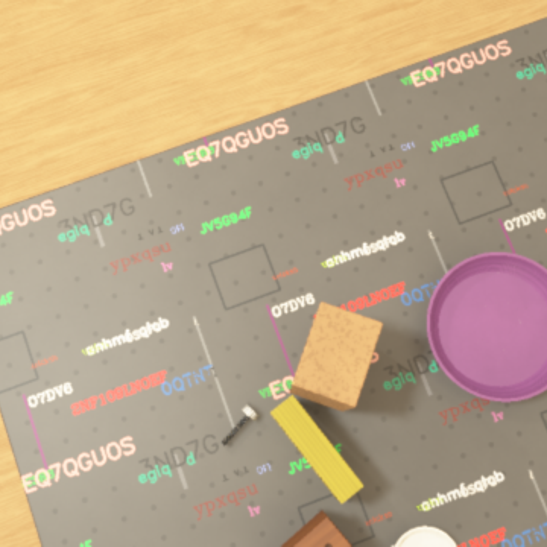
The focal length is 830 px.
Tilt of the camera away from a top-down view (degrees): 11 deg
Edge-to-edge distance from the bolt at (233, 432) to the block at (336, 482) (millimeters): 10 mm
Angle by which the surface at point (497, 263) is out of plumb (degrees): 33 deg
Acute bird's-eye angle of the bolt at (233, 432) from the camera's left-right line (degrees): 48 deg
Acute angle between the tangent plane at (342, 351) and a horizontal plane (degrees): 0 deg
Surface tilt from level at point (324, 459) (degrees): 0 deg
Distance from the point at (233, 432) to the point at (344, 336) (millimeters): 150 mm
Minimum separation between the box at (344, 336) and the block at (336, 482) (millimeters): 4 mm
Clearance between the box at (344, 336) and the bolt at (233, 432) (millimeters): 32 mm
